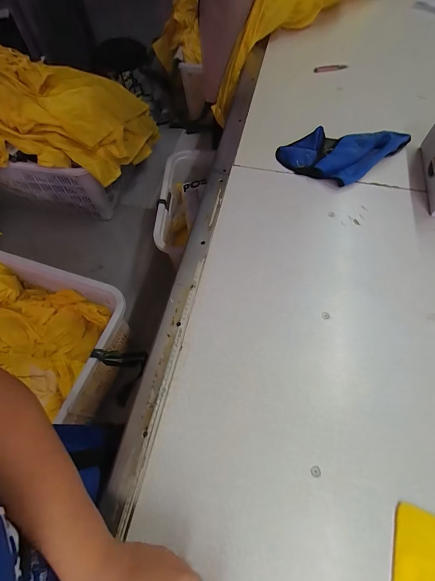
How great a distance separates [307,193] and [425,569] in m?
0.669

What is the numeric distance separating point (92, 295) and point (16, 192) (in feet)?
2.955

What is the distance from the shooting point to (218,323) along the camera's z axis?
534mm

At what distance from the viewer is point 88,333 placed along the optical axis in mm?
1282

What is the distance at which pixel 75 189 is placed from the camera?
4.773 feet

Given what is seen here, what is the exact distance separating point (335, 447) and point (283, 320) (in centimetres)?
21.1

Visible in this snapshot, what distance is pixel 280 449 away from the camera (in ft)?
1.442

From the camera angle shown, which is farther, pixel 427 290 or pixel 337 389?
pixel 427 290

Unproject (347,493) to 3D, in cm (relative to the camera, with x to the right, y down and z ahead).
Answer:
(18.0, 28.0, 40.7)

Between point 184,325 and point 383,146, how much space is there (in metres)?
0.652

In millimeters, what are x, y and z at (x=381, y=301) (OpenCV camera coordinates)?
(306, 20, 551)

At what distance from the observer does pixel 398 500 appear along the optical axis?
40.2 centimetres

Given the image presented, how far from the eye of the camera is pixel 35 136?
1217 millimetres

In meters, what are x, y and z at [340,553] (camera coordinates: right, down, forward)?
(0.160, 0.340, 0.381)

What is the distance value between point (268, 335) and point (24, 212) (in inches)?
66.65

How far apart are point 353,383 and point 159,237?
908mm

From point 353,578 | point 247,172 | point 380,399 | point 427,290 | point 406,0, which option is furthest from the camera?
point 406,0

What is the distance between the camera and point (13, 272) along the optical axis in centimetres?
119.1

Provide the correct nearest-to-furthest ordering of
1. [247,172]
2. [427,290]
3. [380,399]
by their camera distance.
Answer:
[380,399]
[427,290]
[247,172]

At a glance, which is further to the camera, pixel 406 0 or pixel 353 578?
pixel 406 0

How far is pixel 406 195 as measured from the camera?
2.251ft

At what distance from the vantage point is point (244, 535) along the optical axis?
388 millimetres

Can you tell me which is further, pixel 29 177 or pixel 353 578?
pixel 29 177
